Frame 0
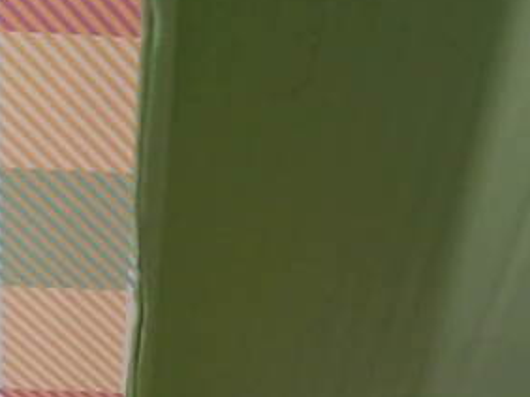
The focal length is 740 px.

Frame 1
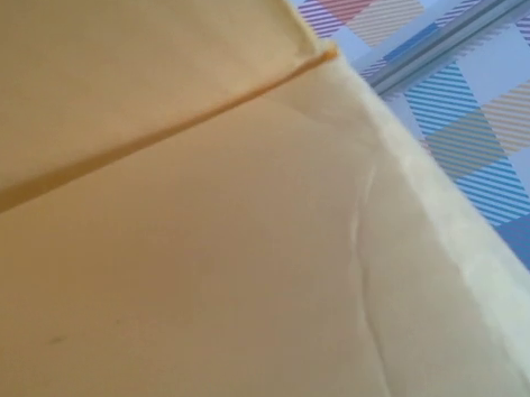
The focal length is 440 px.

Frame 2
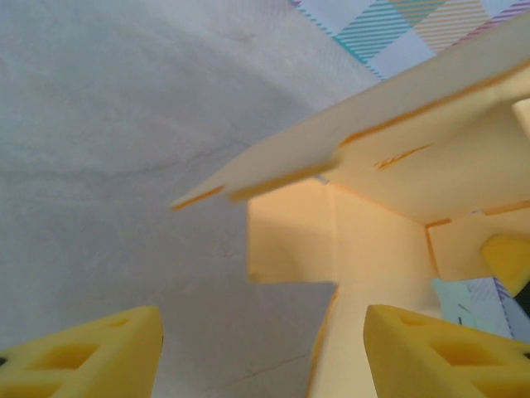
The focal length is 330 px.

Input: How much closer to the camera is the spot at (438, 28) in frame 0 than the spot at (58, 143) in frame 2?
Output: 3.0 inches
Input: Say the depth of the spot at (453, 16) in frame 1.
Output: 27.7 inches
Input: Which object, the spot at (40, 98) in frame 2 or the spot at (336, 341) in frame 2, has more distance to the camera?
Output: the spot at (40, 98) in frame 2
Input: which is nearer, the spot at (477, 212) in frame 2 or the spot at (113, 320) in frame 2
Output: the spot at (113, 320) in frame 2
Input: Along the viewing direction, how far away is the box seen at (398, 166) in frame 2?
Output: 4.6 inches
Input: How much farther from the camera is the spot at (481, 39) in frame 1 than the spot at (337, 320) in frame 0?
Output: 23.4 inches
